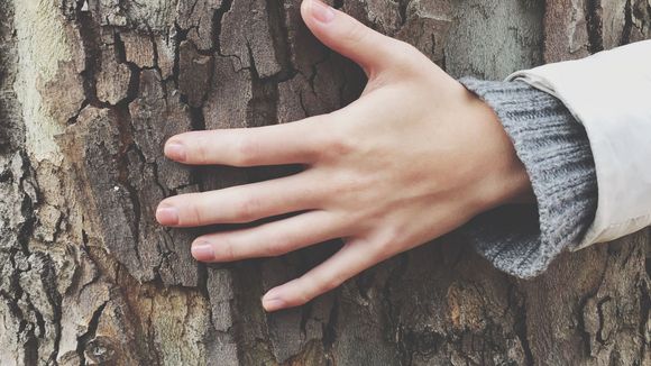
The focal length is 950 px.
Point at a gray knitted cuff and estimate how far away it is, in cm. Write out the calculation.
Position in the image: (547, 176)
Edges: (533, 275), (535, 89)
Size in pixels = sqrt((535 - 533)^2 + (275 - 89)^2) = 186 px
Physical size ≈ 9.3 cm
Distance from the camera = focal length * physical size / size in pixels = 950 * 9.3 / 186 = 47.5 cm
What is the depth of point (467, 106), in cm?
48.3
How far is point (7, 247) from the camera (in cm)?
49.8
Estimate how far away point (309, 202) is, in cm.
47.5
